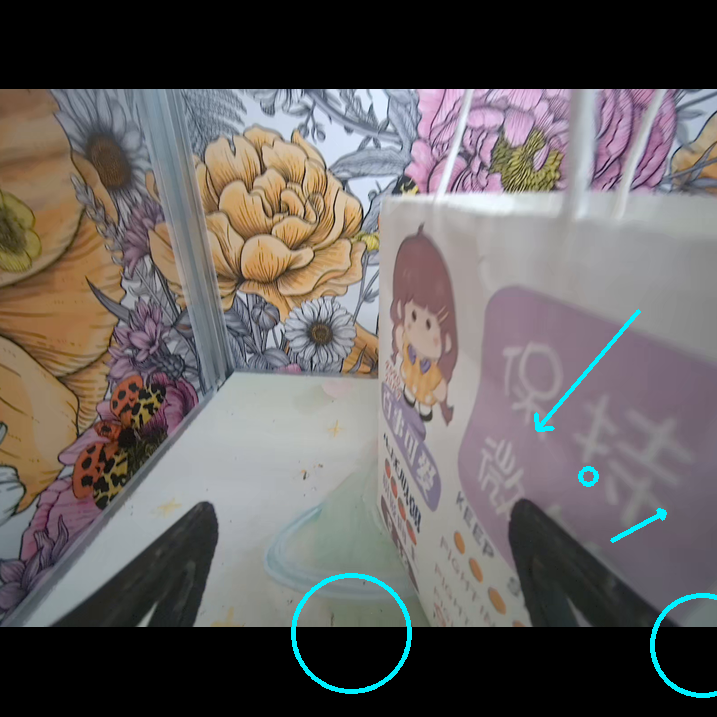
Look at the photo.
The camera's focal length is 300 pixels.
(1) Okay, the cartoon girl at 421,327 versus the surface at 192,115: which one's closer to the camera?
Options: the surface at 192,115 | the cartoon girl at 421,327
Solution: the cartoon girl at 421,327
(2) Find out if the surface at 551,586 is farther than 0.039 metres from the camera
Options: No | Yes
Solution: Yes
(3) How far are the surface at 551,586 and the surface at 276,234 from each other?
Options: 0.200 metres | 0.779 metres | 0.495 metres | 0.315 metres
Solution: 0.495 metres
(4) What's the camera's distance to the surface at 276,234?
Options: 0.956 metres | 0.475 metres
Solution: 0.475 metres
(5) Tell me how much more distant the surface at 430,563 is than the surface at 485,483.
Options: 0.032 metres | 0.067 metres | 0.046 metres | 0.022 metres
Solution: 0.067 metres
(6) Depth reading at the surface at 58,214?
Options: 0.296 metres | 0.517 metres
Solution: 0.296 metres
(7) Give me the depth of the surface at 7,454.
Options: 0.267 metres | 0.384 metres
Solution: 0.267 metres
